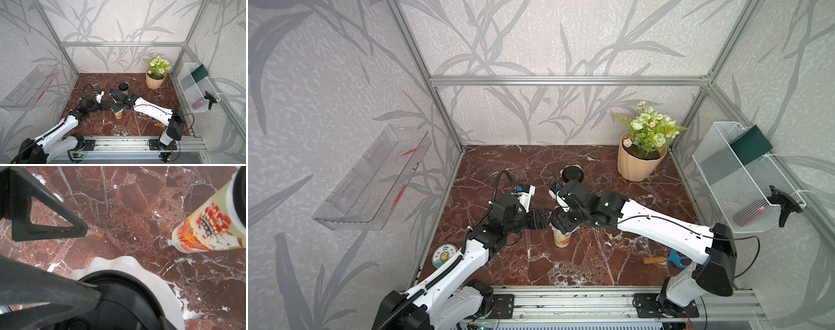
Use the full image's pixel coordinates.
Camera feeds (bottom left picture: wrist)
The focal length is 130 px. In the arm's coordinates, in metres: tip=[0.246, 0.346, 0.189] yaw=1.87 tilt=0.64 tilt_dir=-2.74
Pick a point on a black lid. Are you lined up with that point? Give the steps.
Black lid: pixel (116, 322)
Going straight down, the gripper lands at: (108, 322)
Gap right in the image ≈ 0.006 m
Gap up in the image ≈ 0.003 m
Image right, in the arm's axes = (cos(yaw), sin(yaw)) = (cos(1.87), sin(1.87)) = (-0.295, 0.956)
Image up, in the arm's axes = (-sin(yaw), cos(yaw)) = (-0.956, -0.295)
Move = gap right × image right + gap up × image up = 0.006 × (-0.295, 0.956) + 0.003 × (-0.956, -0.295) = (-0.005, 0.005) m
New position = tip + move = (0.246, 0.346) + (-0.005, 0.005) = (0.241, 0.351) m
Length of the move = √((-0.005)² + 0.005²) = 0.007 m
Lined up (within 0.02 m)? 0.007 < 0.02, so yes
